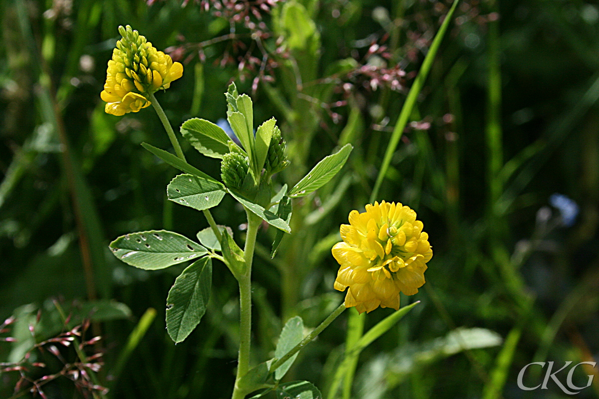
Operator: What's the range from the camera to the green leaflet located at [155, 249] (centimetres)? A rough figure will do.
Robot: ~17cm
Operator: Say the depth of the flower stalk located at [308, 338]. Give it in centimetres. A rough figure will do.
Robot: ~16cm
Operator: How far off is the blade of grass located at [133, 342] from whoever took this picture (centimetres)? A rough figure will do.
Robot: ~23cm
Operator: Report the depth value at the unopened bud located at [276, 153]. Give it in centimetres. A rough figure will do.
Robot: ~16cm
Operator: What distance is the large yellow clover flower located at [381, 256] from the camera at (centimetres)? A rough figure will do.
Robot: ~15cm
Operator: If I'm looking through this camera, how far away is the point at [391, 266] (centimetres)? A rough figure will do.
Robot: ~15cm
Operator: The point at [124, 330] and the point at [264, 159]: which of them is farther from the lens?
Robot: the point at [124, 330]
